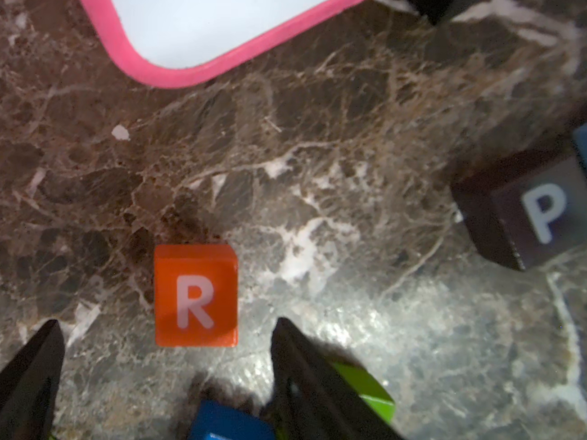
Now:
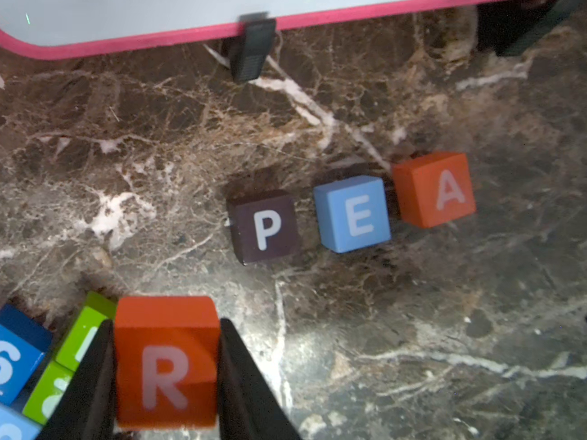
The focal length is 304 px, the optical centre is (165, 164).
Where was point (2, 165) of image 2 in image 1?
[152, 233]
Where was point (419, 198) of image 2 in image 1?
out of view
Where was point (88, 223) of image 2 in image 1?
[276, 272]
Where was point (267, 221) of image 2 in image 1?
[544, 200]
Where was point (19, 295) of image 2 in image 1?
[214, 384]
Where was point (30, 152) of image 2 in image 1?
[181, 207]
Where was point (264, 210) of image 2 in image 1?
[537, 187]
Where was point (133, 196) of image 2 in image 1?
[324, 221]
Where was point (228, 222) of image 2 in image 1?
[459, 216]
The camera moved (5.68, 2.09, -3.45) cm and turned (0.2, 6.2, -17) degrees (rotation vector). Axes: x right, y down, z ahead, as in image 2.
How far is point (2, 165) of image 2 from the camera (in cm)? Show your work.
In image 1: (152, 233)
Lens distortion: small
Without the rotation = (152, 233) rotated by (-0.2, -6.2, 17) degrees = (99, 223)
Disparity in x = 99 - 2 = 97 px
Pixels from centre = 99 - 165 = -66 px
Depth = (focal length * move right - pixels from centre * move ahead) / disparity = (304 * 5.68 - (-66) * (-3.45)) / 97 = (1726.72 - 227.7) / 97 = 1499.02 / 97 = 15.5 cm
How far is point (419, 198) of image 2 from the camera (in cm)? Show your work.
In image 1: out of view, so can't triangulate
Depth by eye: about 15.4 cm
